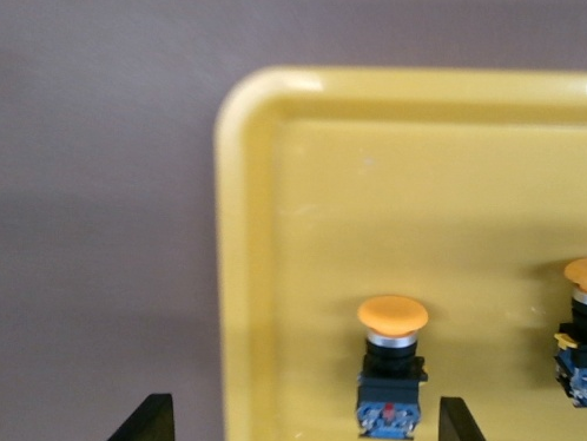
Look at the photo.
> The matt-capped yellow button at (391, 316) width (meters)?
0.038 m
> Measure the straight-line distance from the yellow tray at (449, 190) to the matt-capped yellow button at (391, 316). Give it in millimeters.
79 mm
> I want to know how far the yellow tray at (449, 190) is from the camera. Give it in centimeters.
26.0 cm
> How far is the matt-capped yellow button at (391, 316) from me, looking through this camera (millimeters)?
250 mm
